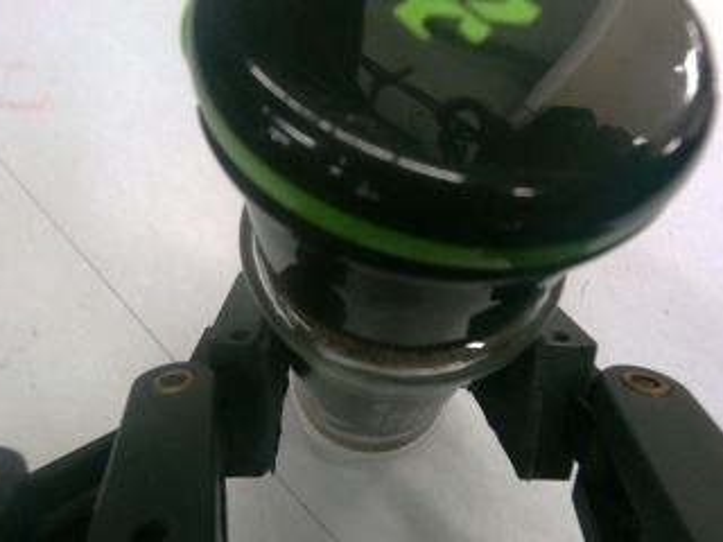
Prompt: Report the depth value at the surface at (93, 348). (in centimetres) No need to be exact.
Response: 14 cm

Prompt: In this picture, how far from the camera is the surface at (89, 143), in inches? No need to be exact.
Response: 7 in

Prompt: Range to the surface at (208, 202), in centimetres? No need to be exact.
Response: 17 cm

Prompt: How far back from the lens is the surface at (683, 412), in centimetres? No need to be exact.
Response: 6 cm

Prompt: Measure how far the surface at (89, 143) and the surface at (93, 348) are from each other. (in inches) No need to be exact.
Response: 3 in

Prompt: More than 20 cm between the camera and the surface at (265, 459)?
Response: no

